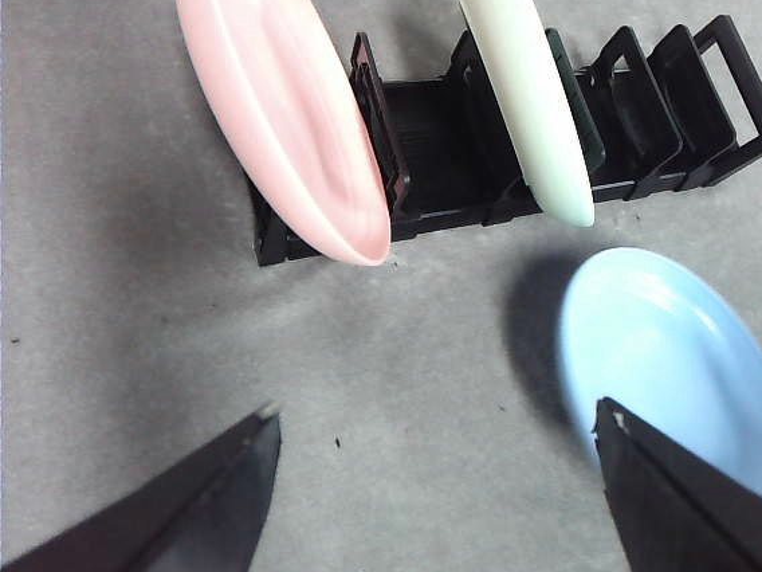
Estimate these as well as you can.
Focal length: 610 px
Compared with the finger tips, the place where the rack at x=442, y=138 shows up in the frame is higher.
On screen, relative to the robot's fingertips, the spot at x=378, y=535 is lower.
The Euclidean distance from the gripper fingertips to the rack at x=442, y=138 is 34.6 cm.
